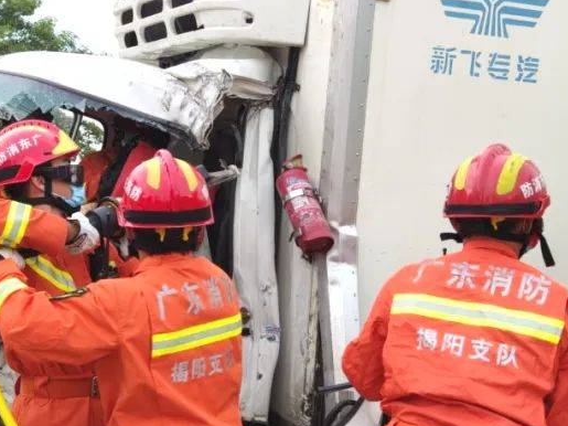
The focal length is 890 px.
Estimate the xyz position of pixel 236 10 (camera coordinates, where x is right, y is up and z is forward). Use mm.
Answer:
(-192, 800, 3577)

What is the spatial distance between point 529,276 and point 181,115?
1.42m

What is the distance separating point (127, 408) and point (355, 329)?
3.25 feet

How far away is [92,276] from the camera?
3500 mm

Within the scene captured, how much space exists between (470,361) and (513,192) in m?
0.53

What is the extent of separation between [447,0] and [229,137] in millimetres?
1052

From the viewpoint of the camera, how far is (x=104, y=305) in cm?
252

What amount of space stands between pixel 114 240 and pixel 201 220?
833 millimetres

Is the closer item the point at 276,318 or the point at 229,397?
the point at 229,397

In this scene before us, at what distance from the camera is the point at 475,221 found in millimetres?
2800

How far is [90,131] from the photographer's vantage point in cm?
442

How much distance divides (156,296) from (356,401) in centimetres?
101

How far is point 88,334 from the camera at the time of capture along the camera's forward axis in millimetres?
2483

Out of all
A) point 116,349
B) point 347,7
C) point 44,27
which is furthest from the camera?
point 44,27

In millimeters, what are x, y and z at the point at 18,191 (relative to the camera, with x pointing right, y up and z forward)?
(-935, 78, 3068)

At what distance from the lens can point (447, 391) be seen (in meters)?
2.55

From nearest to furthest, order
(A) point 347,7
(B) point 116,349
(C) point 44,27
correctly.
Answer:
1. (B) point 116,349
2. (A) point 347,7
3. (C) point 44,27

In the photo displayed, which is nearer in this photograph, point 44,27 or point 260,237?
point 260,237

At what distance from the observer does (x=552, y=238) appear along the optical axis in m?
3.77

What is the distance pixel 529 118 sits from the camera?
368 centimetres

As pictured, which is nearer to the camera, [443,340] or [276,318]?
[443,340]

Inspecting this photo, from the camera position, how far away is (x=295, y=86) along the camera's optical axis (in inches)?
145

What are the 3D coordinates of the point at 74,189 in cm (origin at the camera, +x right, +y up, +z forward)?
(-75, 9, 314)
